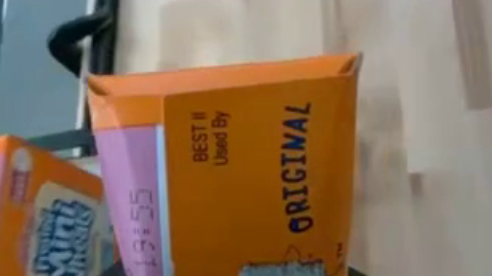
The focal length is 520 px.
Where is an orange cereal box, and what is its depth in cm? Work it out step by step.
Pixel: (226, 139)
Edges: (122, 260), (345, 260)
Size in pixels = 345 - 122 = 223 px
Physical size ~ 3.2 cm
Distance from the camera = focal length * physical size / size in pixels = 520 * 3.2 / 223 = 7.5 cm
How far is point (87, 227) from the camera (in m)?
0.239
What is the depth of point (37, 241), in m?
0.209
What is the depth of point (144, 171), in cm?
7.2
